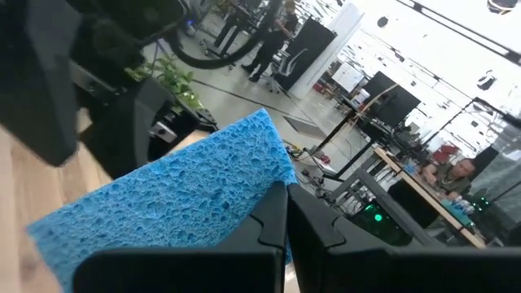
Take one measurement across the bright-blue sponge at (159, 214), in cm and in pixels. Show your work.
True size ~ 10.0 cm
Edge pixels: (50, 268), (285, 154)
Size in pixels = sqrt((285 - 50)**2 + (268 - 154)**2) = 261 px
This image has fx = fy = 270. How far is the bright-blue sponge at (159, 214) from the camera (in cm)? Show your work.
Depth = focal length * true size / size in pixels = 270 * 10.0 / 261 = 10.3 cm
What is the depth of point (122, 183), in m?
0.105
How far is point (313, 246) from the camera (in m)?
0.068
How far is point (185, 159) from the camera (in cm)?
10.8
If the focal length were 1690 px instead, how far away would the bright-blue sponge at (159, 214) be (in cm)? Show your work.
Depth = focal length * true size / size in pixels = 1690 * 10.0 / 261 = 64.8 cm
